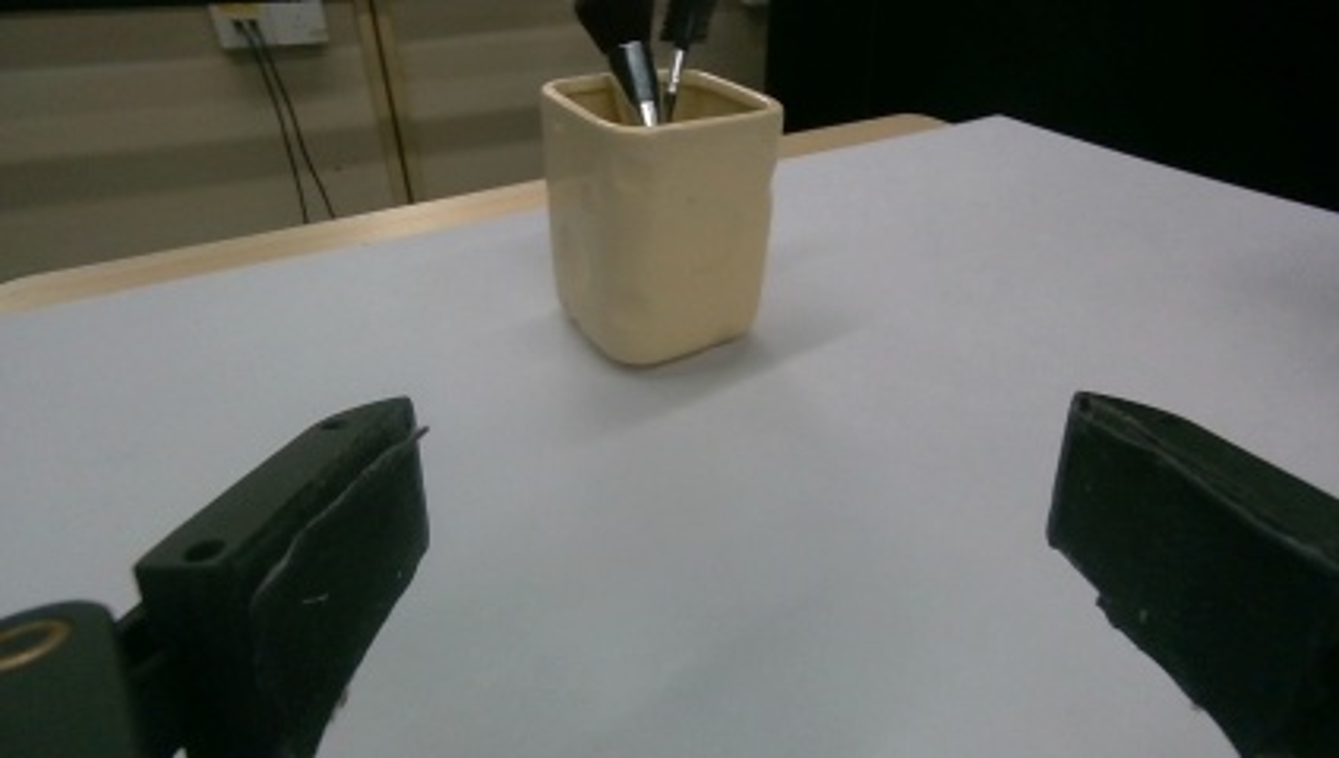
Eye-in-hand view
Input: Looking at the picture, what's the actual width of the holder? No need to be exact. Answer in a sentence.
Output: My estimate is 4 in.
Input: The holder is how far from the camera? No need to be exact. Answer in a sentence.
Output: The depth is 10 in.
